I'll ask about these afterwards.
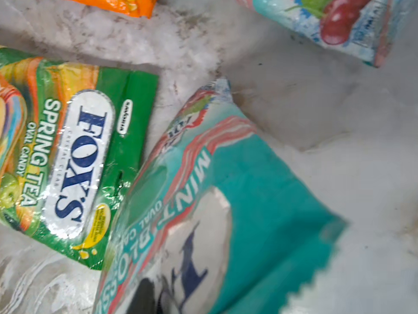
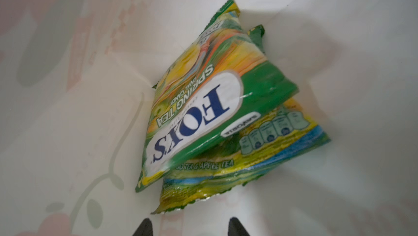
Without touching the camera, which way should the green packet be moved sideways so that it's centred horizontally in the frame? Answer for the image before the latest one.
right
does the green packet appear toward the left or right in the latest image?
right
